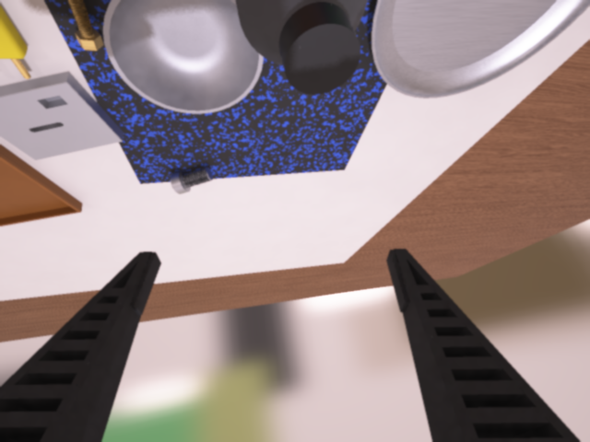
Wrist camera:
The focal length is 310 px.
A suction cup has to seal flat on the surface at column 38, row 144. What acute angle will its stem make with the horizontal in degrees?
approx. 90°
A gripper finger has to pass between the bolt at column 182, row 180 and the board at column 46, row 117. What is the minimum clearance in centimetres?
approx. 7cm
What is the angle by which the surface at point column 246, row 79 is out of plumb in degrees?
approx. 20°
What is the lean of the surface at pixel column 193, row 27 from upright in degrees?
approx. 90°
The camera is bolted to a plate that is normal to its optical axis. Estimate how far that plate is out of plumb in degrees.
approx. 25°
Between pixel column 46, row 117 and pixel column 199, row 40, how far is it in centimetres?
approx. 14cm
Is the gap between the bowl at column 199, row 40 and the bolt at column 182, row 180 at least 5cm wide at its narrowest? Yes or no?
yes
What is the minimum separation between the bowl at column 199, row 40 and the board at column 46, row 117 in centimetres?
approx. 5cm
